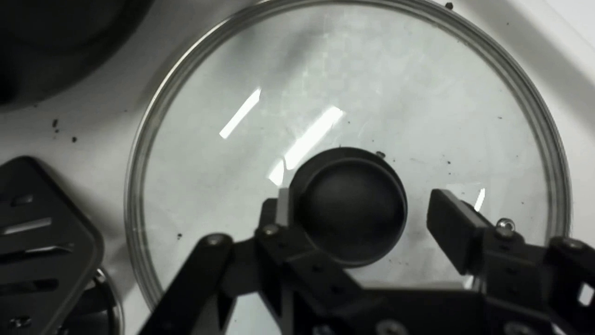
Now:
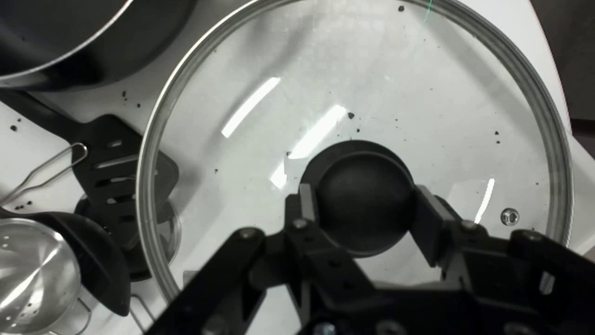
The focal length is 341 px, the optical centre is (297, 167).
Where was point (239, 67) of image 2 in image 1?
[218, 87]
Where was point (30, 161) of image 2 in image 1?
out of view
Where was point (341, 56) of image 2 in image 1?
[365, 72]
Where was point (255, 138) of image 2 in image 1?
[239, 189]
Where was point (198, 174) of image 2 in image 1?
[154, 242]
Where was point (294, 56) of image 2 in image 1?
[296, 71]
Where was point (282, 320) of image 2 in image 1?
out of view
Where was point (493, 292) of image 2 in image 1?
on the gripper
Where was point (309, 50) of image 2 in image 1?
[319, 63]
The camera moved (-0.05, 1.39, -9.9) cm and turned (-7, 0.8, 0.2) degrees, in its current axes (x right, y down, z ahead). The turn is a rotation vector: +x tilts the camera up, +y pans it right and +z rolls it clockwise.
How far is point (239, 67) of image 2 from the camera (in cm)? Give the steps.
Match in image 1: (218, 87)
Lens distortion: small
With the camera's turn undone = (218, 87) rotated by (7, -0.8, -0.2) degrees = (210, 41)
Parallax in x = 210 - 239 = -29 px
Pixels from centre = 210 - 297 = -87 px
Depth = (focal length * move right - pixels from centre * move ahead) / parallax = (341 * (-0.05) - (-87) * (-9.9)) / (-29) = (-17.05 - 861.3) / (-29) = -878.35 / (-29) = 30.3 cm
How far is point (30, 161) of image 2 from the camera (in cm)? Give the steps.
Match in image 1: out of view, so can't triangulate
Depth ≈ 31.6 cm
